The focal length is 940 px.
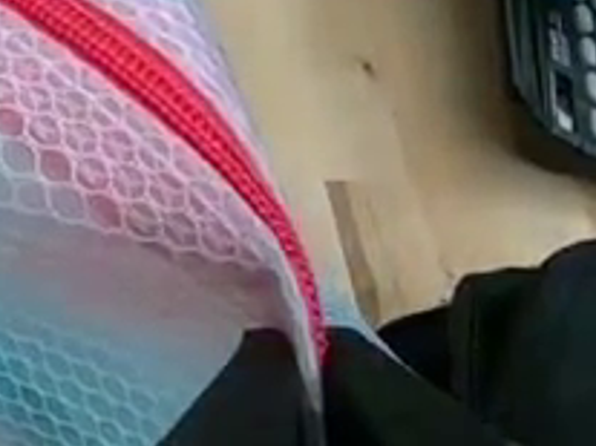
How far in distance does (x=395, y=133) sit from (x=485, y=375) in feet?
0.617

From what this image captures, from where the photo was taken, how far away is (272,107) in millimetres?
399

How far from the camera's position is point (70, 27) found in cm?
12.0

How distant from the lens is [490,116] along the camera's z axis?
448 millimetres

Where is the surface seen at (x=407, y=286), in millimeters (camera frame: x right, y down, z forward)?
(43, 25, 383)

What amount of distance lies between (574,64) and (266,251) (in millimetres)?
369

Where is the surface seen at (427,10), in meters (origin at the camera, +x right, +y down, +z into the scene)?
(0.063, -0.106, 0.466)

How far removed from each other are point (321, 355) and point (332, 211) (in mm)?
289

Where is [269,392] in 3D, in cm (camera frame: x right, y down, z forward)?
(-0.3, 1.5, 8.6)

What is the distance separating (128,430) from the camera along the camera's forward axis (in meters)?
0.132

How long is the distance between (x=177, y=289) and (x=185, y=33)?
34 millimetres

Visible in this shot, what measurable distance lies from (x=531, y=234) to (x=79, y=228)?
1.093ft

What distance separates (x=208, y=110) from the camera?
0.380ft

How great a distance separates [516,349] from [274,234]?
15.9 cm

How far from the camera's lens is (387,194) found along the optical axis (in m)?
0.402

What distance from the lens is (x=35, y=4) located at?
4.76 inches

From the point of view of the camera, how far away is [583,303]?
0.283 metres

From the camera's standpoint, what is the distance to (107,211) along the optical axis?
0.115 meters
